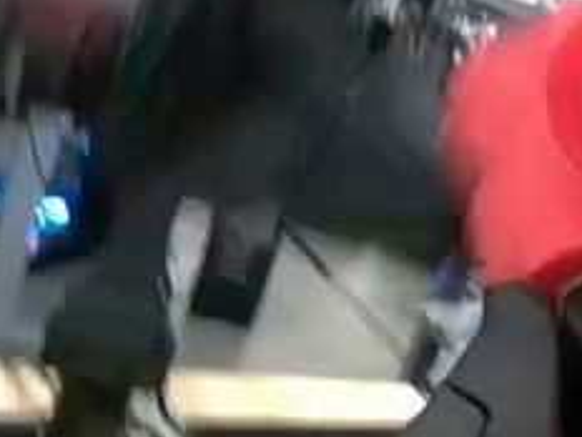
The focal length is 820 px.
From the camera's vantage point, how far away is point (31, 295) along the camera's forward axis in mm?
2516

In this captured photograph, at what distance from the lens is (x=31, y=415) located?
0.72 m

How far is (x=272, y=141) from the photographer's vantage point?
16.4cm

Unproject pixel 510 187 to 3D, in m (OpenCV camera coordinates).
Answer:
(0.034, -0.005, 0.122)

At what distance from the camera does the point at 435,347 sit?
79.65 inches

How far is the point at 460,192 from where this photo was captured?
14.2cm

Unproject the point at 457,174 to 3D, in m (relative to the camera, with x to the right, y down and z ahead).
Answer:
(0.030, -0.008, 0.143)

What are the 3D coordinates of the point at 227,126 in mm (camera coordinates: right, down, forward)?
(-12, -19, 172)

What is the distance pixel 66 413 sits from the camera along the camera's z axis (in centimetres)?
65.9

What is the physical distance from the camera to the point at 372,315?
3.23 metres

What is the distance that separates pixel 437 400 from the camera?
0.230 ft

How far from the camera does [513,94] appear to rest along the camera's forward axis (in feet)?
0.43

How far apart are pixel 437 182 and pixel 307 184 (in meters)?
0.03
